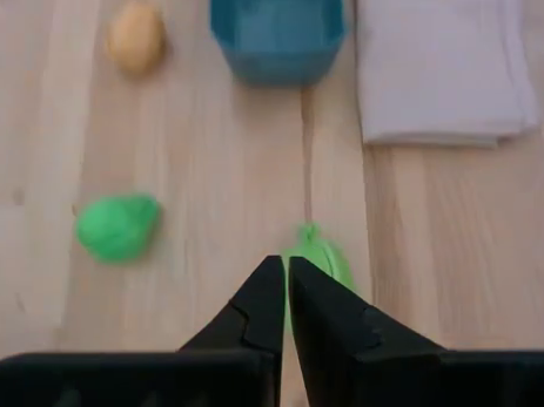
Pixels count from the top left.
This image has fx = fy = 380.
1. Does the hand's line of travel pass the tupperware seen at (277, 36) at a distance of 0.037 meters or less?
No
